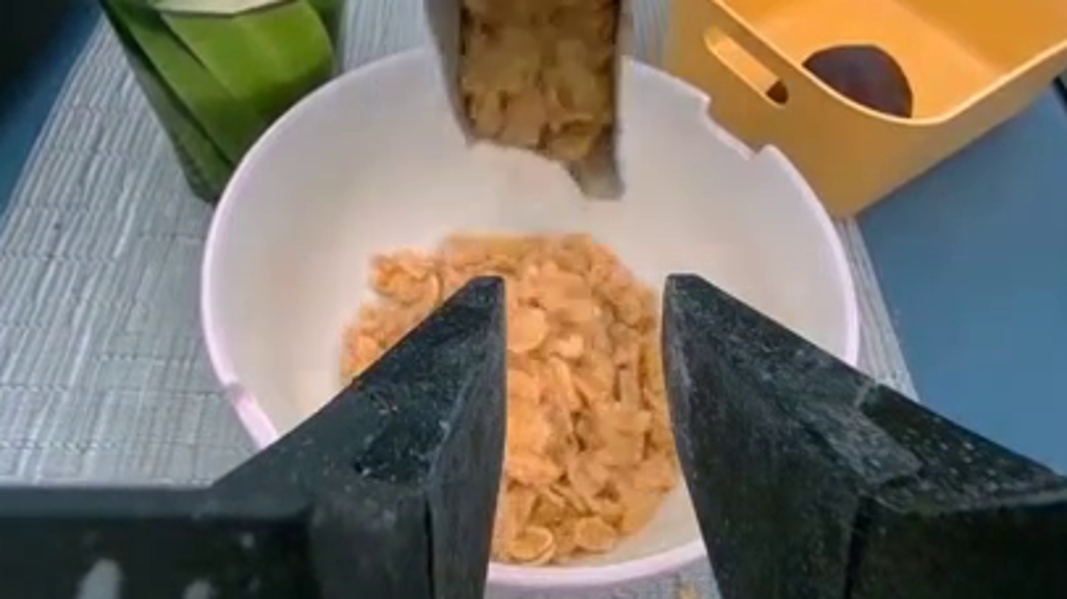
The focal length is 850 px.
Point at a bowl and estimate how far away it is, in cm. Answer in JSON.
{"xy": [363, 179], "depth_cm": 29.7}
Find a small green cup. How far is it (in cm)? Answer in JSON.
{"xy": [229, 66], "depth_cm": 27.9}
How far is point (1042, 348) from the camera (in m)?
0.348
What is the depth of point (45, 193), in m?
0.349
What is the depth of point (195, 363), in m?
0.305
